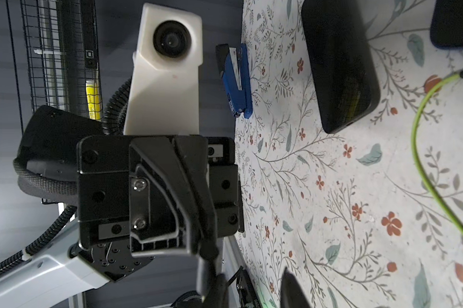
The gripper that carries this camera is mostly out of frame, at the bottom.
Q1. how far ahead along the gripper direction is the black phone at <340, 56>
Use m. Number only.
A1. 0.173

Q2. Lateral offset direction of the black phone at <340, 56> relative to the TCP: left or right?
A2. right

Q3. Which way, up or down in its own camera frame, should the end effector shift to point directly at the black phone at <340, 56>?
A3. up

